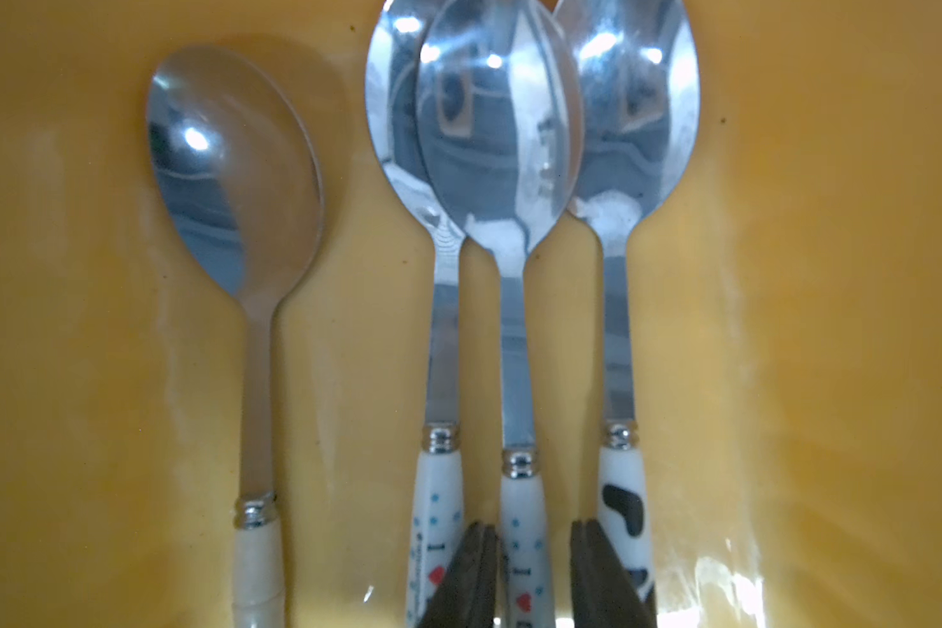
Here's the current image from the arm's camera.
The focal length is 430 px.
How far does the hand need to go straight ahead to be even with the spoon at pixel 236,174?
0.025 m
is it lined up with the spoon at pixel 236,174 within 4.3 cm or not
No
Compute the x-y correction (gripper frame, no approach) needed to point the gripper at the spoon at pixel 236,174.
0.060 m to the left, 0.070 m up
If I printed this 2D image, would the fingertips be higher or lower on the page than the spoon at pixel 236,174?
Lower
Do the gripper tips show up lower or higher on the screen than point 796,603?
Higher
